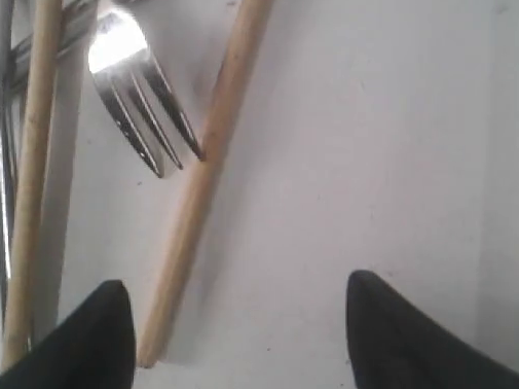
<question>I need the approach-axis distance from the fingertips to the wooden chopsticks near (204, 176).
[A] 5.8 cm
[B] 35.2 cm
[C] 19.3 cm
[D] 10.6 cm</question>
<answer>[A]</answer>
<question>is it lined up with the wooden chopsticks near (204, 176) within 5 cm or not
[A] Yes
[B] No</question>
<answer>[A]</answer>
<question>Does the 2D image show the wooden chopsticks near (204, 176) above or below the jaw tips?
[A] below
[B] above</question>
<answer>[B]</answer>
